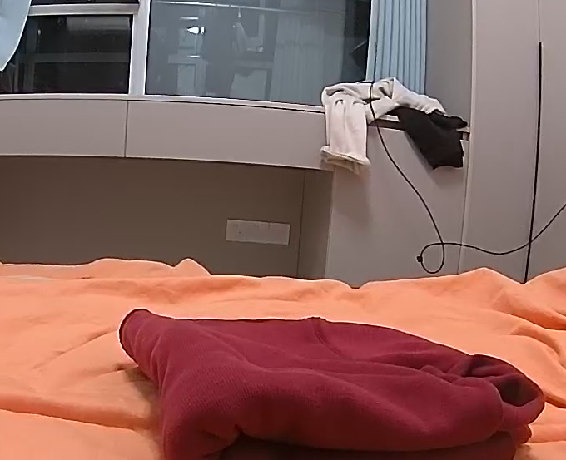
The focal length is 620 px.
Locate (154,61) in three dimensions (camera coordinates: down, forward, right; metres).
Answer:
(-0.789, 2.747, -0.563)

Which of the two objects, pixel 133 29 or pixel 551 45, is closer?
pixel 551 45

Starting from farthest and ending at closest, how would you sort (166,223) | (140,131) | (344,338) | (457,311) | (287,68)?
(287,68)
(166,223)
(140,131)
(457,311)
(344,338)

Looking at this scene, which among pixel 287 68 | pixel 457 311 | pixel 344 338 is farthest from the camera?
pixel 287 68

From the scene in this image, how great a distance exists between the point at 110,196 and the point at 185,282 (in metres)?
1.817

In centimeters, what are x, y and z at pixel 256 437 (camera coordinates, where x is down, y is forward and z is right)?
(9.9, 28.5, -1.1)

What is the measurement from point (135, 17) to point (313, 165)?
116.4cm

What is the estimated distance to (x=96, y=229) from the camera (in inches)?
97.16

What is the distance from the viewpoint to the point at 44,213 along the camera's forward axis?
7.964 feet

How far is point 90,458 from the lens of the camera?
0.268m

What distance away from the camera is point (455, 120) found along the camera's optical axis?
82.73 inches

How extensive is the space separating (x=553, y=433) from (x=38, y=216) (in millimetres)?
2354

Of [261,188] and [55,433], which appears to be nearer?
[55,433]

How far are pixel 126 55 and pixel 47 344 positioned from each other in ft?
7.839

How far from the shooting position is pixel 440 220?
210.3cm

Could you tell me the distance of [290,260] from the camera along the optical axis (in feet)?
8.504

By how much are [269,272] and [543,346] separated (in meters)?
2.016

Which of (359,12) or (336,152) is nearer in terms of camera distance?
(336,152)

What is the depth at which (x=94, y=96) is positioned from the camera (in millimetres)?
1942

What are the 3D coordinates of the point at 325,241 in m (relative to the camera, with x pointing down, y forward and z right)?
(0.038, 2.110, 0.142)

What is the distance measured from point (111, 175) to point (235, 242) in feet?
1.891

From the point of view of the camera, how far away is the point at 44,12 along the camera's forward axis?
2.541m

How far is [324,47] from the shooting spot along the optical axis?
2.915 metres
